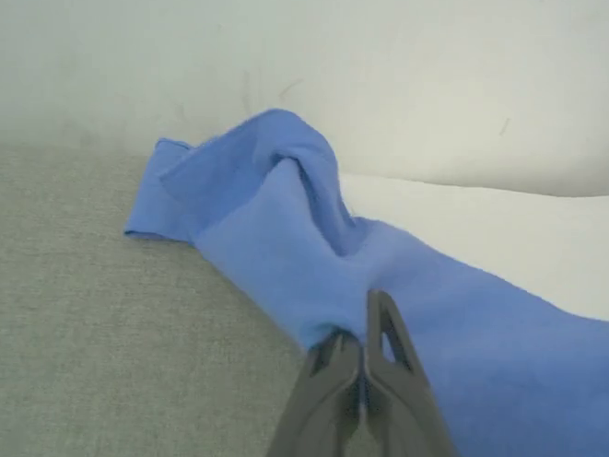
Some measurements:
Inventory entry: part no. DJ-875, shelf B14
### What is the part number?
DJ-875

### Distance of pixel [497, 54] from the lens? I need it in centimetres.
around 39.0 cm

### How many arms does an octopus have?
Eight arms

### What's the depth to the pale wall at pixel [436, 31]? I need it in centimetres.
around 37.7 cm

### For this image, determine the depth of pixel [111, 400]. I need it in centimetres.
around 21.3 cm

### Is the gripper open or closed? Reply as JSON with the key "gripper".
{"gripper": "closed"}

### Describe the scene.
A crumpled blue cloth lies across a grey textured surface and a smooth white one, with a pale, scuffed wall behind. Dark gripper fingers reach in from the bottom of the view, right at the cloth.

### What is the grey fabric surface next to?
A smooth white surface

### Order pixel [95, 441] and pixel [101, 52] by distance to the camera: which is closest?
pixel [95, 441]

